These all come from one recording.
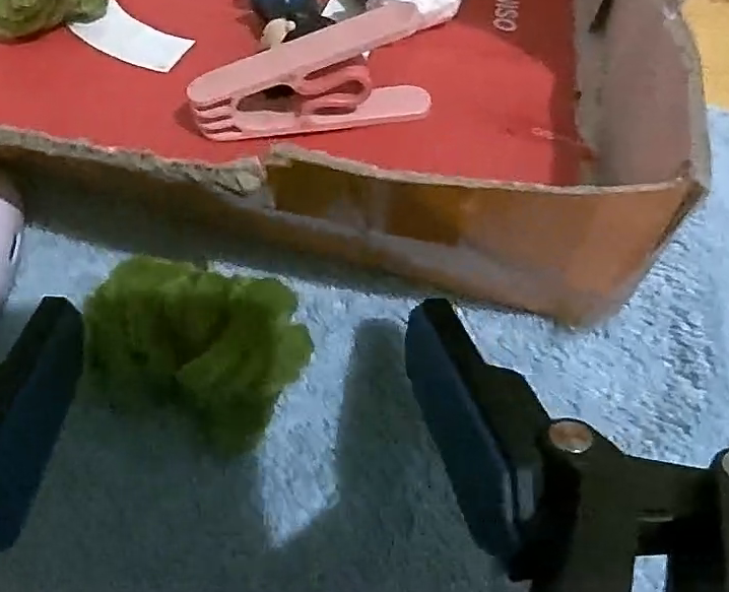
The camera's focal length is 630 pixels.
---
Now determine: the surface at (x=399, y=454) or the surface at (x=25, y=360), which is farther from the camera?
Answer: surface at (x=399, y=454)
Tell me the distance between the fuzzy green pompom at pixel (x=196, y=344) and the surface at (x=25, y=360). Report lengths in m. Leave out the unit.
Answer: 0.041
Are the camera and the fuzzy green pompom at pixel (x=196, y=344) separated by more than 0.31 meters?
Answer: no
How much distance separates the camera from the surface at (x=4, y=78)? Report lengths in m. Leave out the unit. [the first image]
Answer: 0.167
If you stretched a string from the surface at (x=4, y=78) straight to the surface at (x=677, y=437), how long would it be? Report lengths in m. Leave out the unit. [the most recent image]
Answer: 0.218
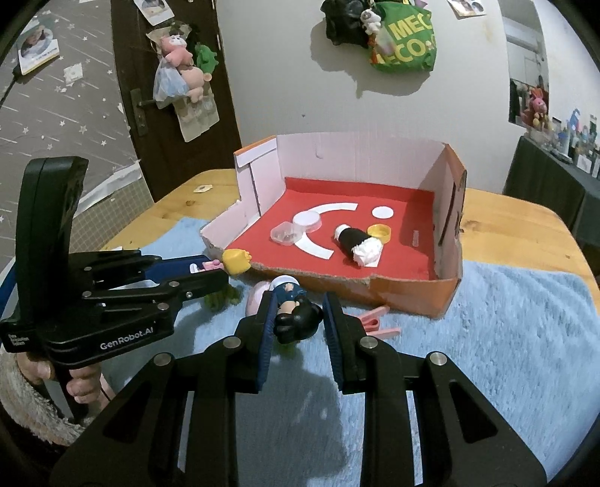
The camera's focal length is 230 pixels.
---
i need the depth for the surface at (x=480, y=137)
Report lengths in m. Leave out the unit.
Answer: 0.869
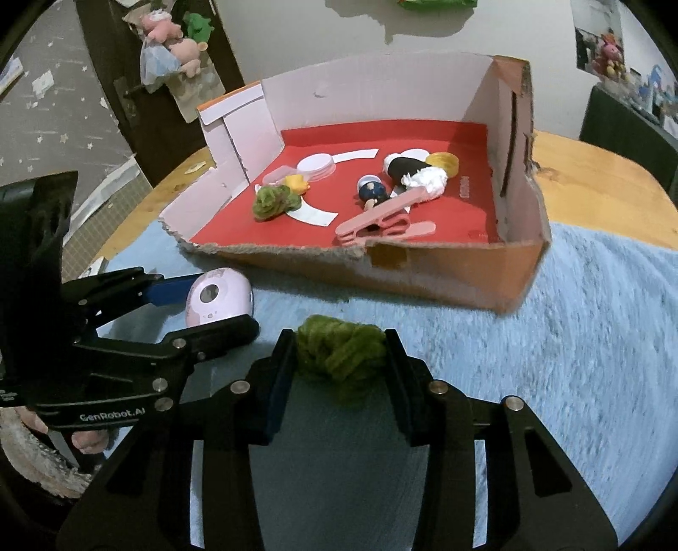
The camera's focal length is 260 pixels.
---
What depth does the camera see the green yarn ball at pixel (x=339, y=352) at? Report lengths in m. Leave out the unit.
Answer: 0.100
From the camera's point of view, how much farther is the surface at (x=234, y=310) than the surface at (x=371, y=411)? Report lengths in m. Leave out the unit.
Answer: 0.033
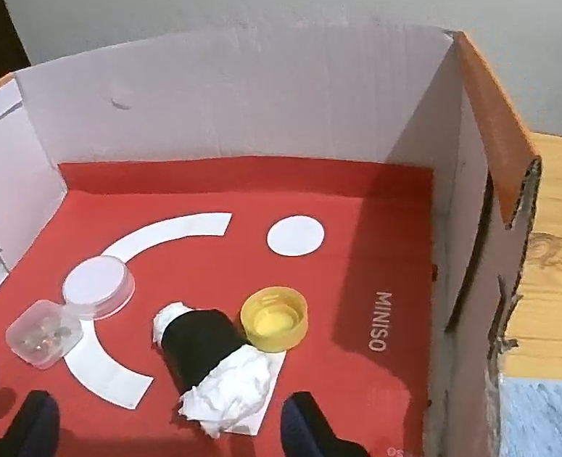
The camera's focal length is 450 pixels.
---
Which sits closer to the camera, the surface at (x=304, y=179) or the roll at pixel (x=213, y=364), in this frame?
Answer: roll at pixel (x=213, y=364)
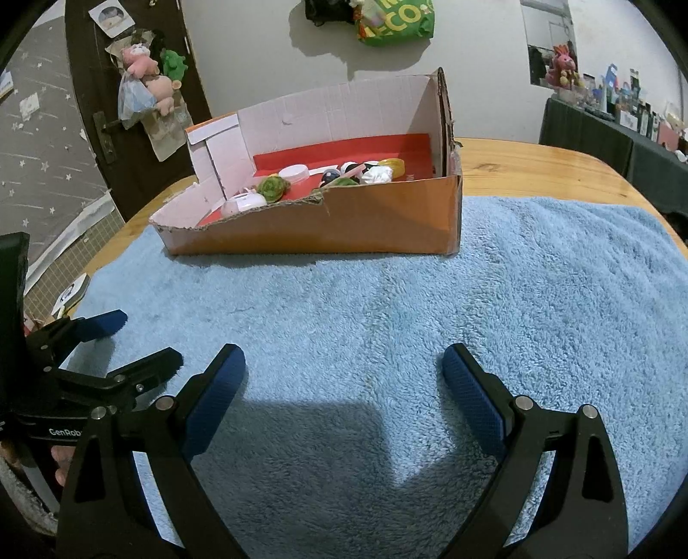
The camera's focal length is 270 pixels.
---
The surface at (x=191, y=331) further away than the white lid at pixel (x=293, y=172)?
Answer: no
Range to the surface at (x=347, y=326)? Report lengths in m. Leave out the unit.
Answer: 0.140
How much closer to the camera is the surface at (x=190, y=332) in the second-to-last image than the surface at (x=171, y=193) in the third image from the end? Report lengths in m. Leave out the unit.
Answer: 0.206
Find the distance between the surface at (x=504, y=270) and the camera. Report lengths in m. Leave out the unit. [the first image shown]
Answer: 0.120
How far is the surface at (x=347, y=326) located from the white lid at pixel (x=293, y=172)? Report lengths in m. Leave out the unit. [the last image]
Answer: 0.232
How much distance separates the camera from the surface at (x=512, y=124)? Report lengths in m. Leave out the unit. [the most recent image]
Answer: 0.932
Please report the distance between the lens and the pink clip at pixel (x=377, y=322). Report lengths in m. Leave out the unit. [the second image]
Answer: 0.183
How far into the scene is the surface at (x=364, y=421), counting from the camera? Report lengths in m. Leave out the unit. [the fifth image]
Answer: 0.099
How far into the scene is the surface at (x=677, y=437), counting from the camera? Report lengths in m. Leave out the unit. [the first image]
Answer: 0.134
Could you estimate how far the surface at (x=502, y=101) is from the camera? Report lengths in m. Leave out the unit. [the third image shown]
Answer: 0.161
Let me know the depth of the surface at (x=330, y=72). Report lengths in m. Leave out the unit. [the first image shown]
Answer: 0.147
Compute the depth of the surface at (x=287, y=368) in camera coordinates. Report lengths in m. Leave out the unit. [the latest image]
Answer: 0.127
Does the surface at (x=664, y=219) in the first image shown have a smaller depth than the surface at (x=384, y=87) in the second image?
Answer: yes
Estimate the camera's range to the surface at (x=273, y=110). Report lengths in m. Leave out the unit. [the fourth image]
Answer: 0.249
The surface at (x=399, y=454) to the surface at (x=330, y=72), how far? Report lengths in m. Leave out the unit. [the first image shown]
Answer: 0.091
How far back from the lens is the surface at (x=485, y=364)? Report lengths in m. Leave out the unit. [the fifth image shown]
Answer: 0.104
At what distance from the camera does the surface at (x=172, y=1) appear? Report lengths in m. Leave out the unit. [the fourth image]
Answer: 1.168
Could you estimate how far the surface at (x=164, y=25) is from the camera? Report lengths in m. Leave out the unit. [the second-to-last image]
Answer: 1.224
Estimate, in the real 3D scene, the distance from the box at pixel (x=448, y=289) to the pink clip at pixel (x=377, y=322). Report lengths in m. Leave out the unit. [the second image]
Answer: 0.068
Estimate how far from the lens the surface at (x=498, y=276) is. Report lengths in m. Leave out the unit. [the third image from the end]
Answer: 0.094
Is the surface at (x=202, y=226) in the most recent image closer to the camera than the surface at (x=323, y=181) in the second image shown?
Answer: yes
